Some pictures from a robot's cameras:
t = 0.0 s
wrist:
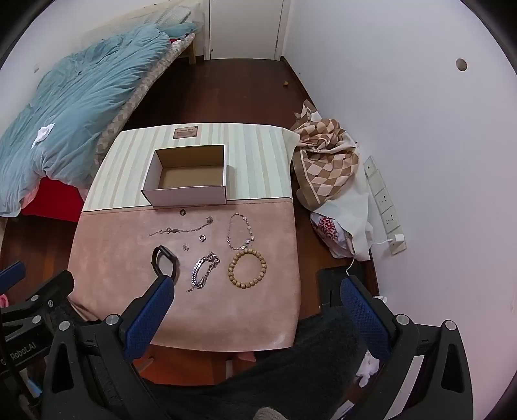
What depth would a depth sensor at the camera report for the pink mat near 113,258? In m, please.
0.356 m
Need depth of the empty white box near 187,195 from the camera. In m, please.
0.394 m
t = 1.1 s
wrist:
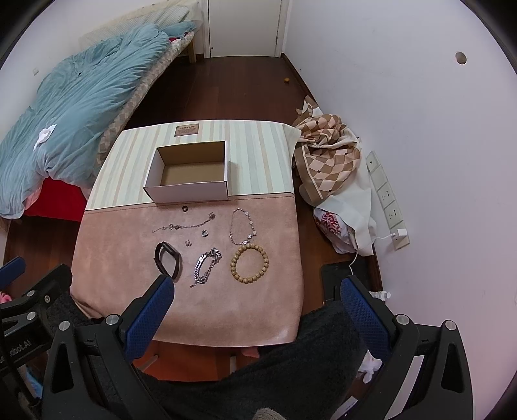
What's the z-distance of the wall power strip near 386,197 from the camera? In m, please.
0.693 m
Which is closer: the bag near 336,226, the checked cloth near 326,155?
the bag
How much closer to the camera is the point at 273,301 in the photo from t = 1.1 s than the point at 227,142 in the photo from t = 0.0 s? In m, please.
0.170 m
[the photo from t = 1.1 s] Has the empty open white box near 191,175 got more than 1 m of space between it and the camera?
no
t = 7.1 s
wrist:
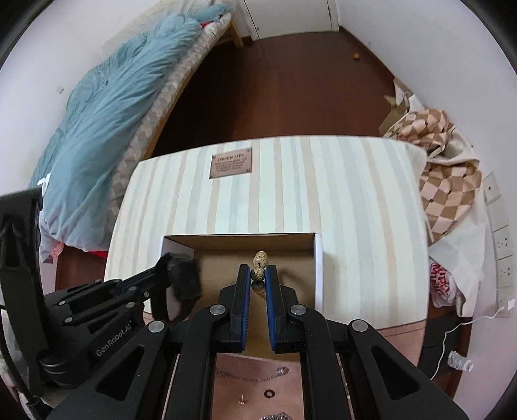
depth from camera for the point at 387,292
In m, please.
0.189 m
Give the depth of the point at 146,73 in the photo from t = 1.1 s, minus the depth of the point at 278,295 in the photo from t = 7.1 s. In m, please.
0.651 m
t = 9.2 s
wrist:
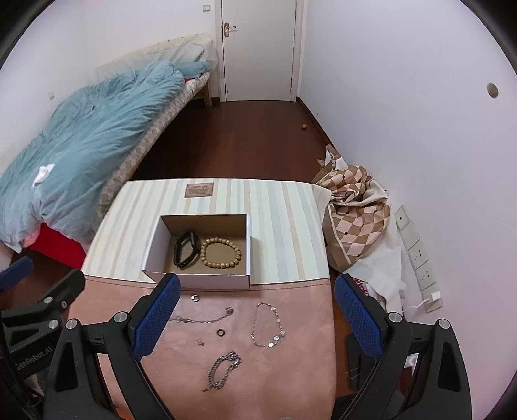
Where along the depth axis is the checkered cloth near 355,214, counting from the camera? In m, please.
0.764 m
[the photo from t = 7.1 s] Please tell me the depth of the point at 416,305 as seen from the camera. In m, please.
0.169 m
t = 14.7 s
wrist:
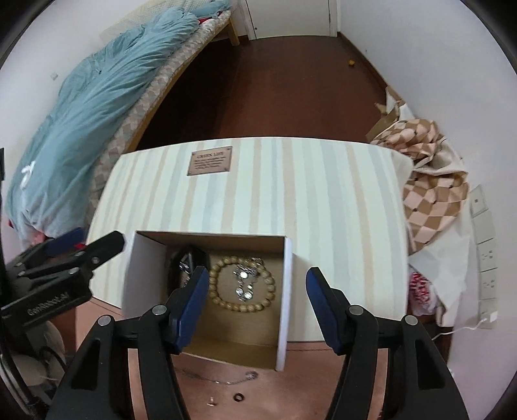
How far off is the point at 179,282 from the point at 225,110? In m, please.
1.047 m
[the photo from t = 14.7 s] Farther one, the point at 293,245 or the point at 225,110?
the point at 225,110
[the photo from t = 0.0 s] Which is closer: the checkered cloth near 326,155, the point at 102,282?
the point at 102,282
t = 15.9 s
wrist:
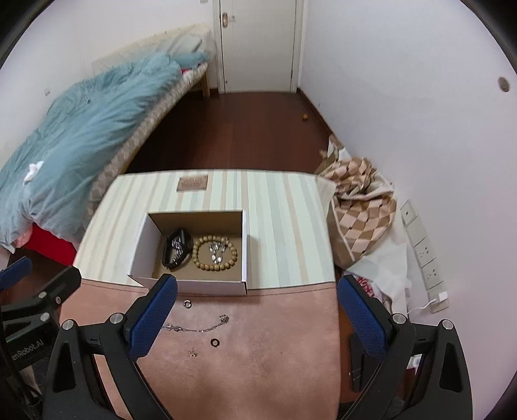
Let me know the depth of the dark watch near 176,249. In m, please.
0.338 m
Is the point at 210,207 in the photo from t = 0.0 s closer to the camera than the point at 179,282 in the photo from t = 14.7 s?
no
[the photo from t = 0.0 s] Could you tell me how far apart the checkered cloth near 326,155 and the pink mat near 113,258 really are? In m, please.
0.901 m
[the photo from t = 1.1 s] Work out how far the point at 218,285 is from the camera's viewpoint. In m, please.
0.361 m
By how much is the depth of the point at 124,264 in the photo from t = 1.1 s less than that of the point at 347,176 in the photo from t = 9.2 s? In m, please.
0.406 m
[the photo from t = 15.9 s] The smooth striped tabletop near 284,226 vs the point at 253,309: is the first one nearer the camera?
no
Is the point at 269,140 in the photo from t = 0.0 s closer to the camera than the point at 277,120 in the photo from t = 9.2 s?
yes
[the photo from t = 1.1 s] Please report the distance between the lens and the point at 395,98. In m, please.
0.521 m
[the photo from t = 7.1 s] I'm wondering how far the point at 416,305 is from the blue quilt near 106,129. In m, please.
0.698 m
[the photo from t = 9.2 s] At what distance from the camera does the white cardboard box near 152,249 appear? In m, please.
0.318 m
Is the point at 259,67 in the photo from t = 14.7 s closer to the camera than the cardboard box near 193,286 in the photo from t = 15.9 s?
no
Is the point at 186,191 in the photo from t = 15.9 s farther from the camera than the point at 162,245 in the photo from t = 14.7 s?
yes
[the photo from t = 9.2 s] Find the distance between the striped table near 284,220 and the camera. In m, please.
0.439 m
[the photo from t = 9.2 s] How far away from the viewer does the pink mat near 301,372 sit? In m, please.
0.247 m
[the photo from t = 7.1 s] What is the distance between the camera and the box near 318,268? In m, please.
0.159 m
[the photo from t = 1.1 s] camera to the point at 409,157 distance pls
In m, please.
0.538 m
